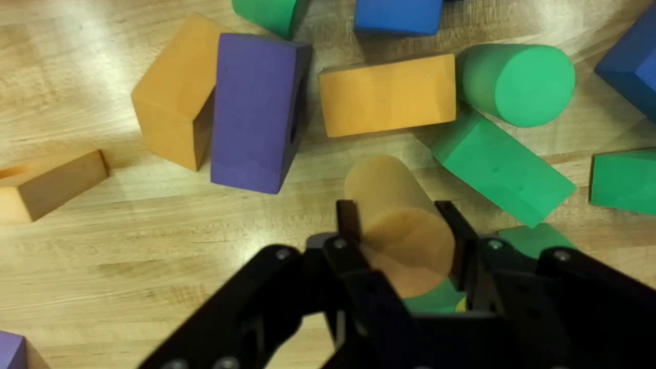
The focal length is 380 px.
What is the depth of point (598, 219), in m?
0.270
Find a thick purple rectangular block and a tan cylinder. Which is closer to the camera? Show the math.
Thick purple rectangular block: pixel (263, 63), depth ≈ 17.2 cm
Tan cylinder: pixel (408, 242), depth ≈ 14.2 cm
Compare the depths: 14.2 < 17.2
Closer: tan cylinder
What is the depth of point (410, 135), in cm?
25.5
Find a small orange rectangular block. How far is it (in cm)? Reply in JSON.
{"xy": [42, 181], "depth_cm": 21.8}
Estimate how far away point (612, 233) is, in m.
0.274
